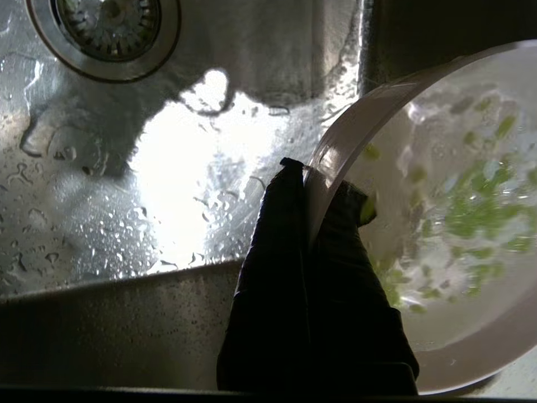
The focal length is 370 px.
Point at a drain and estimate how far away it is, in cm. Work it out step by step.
Location: (111, 37)
Edges: (43, 40), (175, 40)
Span in pixels = 175 − 43 = 132 px
Real span ≈ 10.3 cm
Distance = focal length × real span ÷ span in pixels = 370 × 10.3 ÷ 132 = 28.9 cm
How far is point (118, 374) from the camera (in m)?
0.378
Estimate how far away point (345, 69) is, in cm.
36.4
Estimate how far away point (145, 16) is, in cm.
30.0
